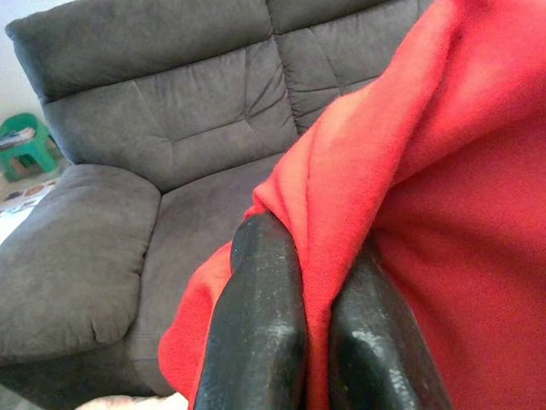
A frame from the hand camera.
Compute the depth of the spot at column 75, row 233 in camera coordinates. [inches] A rough figure will do. Answer in JSON.
Answer:
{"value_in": 27}
What's the camera depth reading for the spot at column 286, row 74 (inches)? A rough figure will do. Answer in JSON.
Answer:
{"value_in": 39}
Tell me how far it is between the spot at column 75, row 233 and the spot at column 438, row 82. [inches] A rough figure will do. Answer in JSON.
Answer:
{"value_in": 30}
Say which is nearer to the lens: the spot at column 242, row 126 or the spot at column 438, row 82. Answer in JSON.
Answer:
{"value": "spot at column 438, row 82"}
So how far away from us is the spot at column 505, row 349 in this picture (inches)? A rough figure will do. Answer in JSON.
Answer:
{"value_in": 3}
Going by depth from the camera, is the spot at column 110, row 141 the nearer one relative to the spot at column 51, row 298? Answer in JSON.
Answer:
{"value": false}
